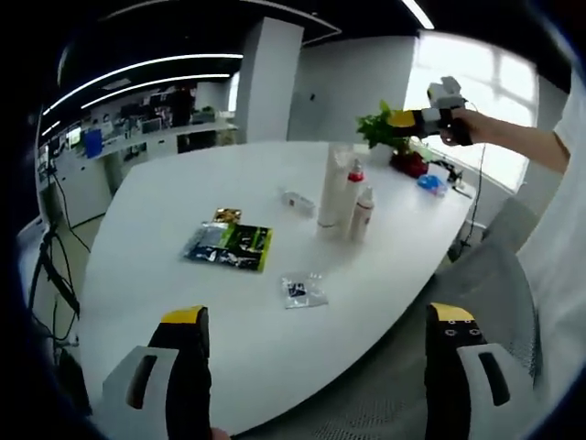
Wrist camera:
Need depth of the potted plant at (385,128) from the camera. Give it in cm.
95.6 centimeters.
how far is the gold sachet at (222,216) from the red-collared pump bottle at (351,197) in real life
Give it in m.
0.277 meters.
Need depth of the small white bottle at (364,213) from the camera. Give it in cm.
35.2 centimeters.
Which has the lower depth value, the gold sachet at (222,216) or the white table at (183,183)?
The gold sachet.
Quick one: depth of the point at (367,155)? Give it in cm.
125.7 centimeters.
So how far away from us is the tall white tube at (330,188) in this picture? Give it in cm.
32.3 centimeters.
